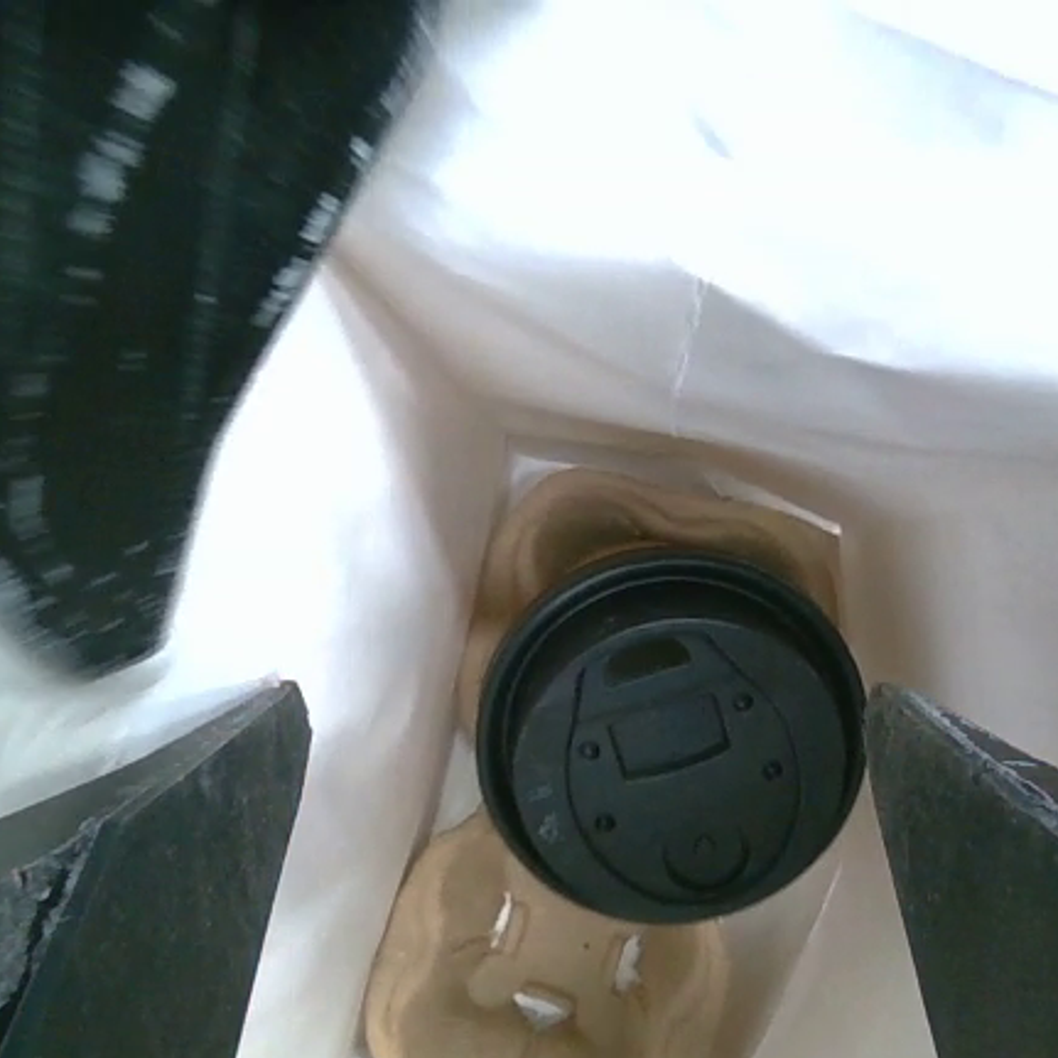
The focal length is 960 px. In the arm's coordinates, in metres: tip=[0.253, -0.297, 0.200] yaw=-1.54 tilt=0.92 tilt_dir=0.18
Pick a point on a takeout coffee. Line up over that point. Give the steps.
Takeout coffee: at (671, 737)
Going straight down, the gripper lands at: (635, 687)
Gap right in the picture ~ 0.007 m
Gap up in the picture ~ -0.011 m
Picture right, in the arm's axes = (cos(yaw), sin(yaw)) = (cos(-1.54), sin(-1.54)) = (0.031, -1.000)
Picture up, in the arm's axes = (-sin(yaw), cos(yaw)) = (1.000, 0.031)
Move = gap right * picture right + gap up * picture up = 0.007 * (0.031, -1.000) + (-0.011) * (1.000, 0.031) = (-0.011, -0.007) m
Target = tip + move = (0.253, -0.297) + (-0.011, -0.007) = (0.242, -0.304) m
Distance to move = sqrt((-0.011)**2 + (-0.007)**2) = 0.013 m
Lined up before the move (within 0.02 m)? 0.013 < 0.02, so yes
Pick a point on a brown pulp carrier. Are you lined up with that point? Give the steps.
Brown pulp carrier: at (551, 1046)
Going straight down, the gripper lands at: (635, 687)
Gap right in the picture ~ -0.046 m
Gap up in the picture ~ -0.128 m
Picture right, in the arm's axes = (cos(yaw), sin(yaw)) = (cos(-1.54), sin(-1.54)) = (0.031, -1.000)
Picture up, in the arm's axes = (-sin(yaw), cos(yaw)) = (1.000, 0.031)
Move = gap right * picture right + gap up * picture up = -0.046 * (0.031, -1.000) + (-0.128) * (1.000, 0.031) = (-0.129, 0.042) m
Target = tip + move = (0.253, -0.297) + (-0.129, 0.042) = (0.124, -0.255) m
Distance to move = sqrt((-0.129)**2 + 0.042**2) = 0.136 m
Lined up (within 0.02 m)? 0.136 >= 0.02, so no
